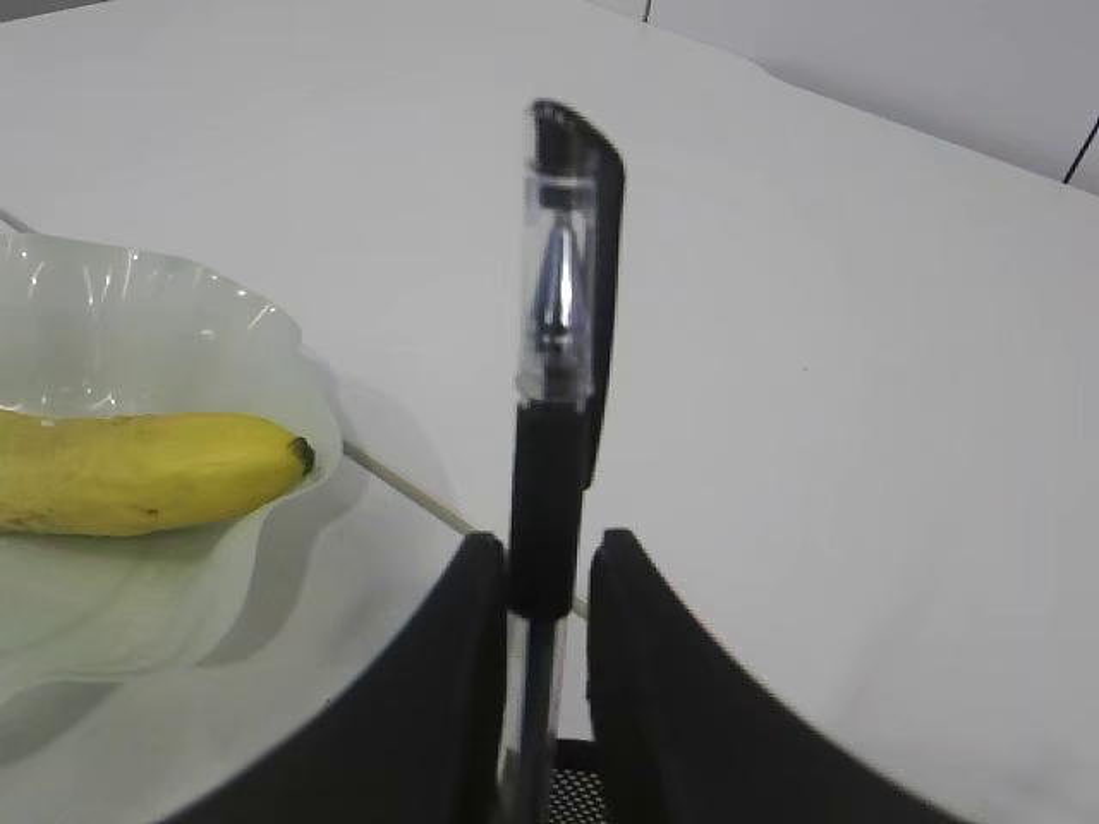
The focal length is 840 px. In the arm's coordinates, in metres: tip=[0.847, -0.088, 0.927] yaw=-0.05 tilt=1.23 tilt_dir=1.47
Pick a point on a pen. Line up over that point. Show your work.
Pen: at (558, 308)
Going straight down, the gripper lands at: (543, 555)
Offset right in the image ≈ -0.004 m
Offset up in the image ≈ 0.008 m
Image right, in the arm's axes = (cos(yaw), sin(yaw)) = (cos(-0.05), sin(-0.05)) = (0.999, -0.050)
Image up, in the arm's axes = (-sin(yaw), cos(yaw)) = (0.050, 0.999)
Move = offset right · image right + offset up · image up = -0.004 · (0.999, -0.050) + 0.008 · (0.050, 0.999) = (-0.004, 0.008) m
New position = tip + move = (0.847, -0.088) + (-0.004, 0.008) = (0.843, -0.080) m
Length of the move = √((-0.004)² + 0.008²) = 0.009 m
Lined up before moving (within 0.02 m)? 0.009 < 0.02, so yes
